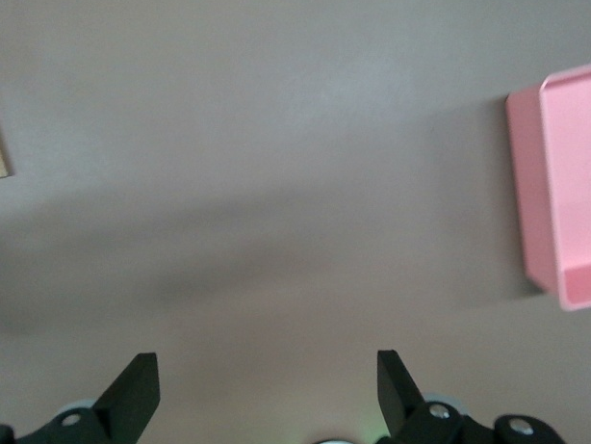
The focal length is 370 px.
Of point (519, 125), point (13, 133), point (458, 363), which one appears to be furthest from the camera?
point (458, 363)

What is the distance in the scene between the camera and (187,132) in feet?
1.919

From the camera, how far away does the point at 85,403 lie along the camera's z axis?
27.83 inches

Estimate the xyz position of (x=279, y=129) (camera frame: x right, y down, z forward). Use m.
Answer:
(-0.025, -0.144, 0.580)

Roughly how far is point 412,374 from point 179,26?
2.275 ft

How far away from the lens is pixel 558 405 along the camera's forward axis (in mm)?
672

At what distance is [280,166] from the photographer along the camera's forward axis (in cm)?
59.2

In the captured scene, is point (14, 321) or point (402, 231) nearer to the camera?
point (402, 231)

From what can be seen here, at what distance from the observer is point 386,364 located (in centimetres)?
13.8

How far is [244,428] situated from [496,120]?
2.275 ft

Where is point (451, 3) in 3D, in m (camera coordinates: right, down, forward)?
(0.226, -0.316, 0.532)

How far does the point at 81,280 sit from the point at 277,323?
1.153 ft

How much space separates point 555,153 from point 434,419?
2.043ft

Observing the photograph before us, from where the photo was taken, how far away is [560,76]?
48.0 centimetres

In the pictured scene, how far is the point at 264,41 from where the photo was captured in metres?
0.552

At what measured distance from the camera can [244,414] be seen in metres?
0.698

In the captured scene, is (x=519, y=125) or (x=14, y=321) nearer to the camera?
(x=519, y=125)

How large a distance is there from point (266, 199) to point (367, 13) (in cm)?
31.5

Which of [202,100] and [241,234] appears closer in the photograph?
[202,100]

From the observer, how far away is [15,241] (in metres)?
0.632

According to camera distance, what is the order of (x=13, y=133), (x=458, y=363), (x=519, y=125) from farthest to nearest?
(x=458, y=363) > (x=13, y=133) > (x=519, y=125)

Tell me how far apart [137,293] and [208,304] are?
0.127 metres

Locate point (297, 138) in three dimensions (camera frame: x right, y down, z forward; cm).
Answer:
(0.4, -13.1, 58.2)
